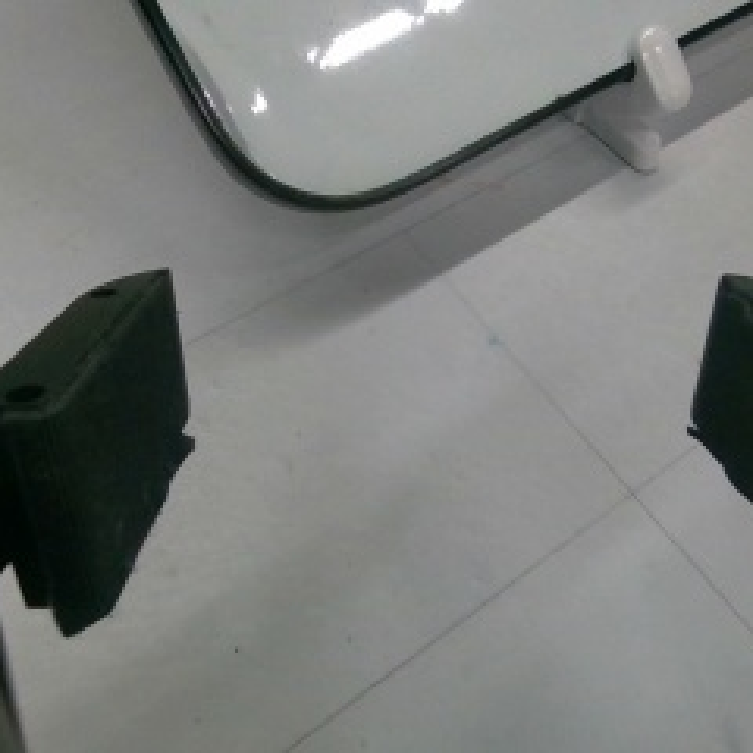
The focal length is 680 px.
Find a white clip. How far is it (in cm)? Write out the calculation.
Position in the image: (619, 117)
Edges: (612, 146), (683, 55)
Span in the image = sqrt((683 - 612)**2 + (146 - 55)**2) = 115 px
Real span ~ 3.2 cm
Distance = focal length * real span / span in the image = 680 * 3.2 / 115 = 18.9 cm
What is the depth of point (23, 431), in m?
0.069
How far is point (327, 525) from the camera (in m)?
0.150
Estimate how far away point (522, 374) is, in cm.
17.0
